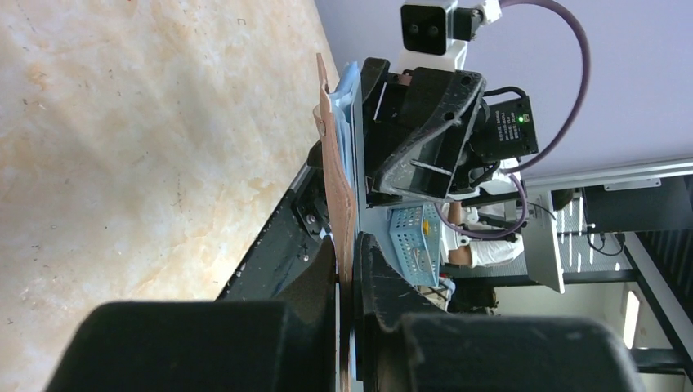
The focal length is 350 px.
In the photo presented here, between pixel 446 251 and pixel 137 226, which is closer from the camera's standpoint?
pixel 137 226

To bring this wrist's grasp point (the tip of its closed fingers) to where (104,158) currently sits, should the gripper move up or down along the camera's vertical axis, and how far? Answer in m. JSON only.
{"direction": "up", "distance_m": 0.045}

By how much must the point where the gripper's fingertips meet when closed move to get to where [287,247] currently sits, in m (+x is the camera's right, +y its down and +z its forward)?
(-0.080, 0.045, 0.287)

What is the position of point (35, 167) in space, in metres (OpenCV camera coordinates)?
(-0.181, -0.016, 0.200)

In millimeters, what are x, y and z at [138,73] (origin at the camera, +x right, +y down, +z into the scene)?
(-165, -95, 270)

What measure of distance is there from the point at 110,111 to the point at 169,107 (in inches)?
2.15

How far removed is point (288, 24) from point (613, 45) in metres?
0.561

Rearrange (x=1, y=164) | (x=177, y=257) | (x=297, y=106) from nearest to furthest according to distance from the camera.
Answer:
(x=1, y=164), (x=177, y=257), (x=297, y=106)

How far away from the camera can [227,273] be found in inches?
13.27

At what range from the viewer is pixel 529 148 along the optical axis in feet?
1.030

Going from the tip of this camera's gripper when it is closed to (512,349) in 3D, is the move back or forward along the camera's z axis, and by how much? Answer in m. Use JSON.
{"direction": "back", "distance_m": 0.116}

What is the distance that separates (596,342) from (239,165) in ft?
1.226

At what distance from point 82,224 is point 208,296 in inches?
4.87

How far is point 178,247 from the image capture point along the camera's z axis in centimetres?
28.7

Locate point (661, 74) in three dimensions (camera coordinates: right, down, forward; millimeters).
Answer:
(554, -218, 626)

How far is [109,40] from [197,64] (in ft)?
0.285

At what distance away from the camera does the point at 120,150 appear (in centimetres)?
24.9

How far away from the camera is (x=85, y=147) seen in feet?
0.744

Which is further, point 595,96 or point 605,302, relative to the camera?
point 605,302

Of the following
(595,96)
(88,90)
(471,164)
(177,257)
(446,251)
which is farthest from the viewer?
(446,251)

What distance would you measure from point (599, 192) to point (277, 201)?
829mm

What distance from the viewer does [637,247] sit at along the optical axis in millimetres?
4001

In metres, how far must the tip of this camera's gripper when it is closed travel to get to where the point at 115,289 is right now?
0.185

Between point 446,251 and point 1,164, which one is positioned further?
point 446,251

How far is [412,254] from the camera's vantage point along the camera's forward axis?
87.3 centimetres

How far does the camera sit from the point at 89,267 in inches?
8.66

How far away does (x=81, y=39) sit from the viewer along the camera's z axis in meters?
0.233
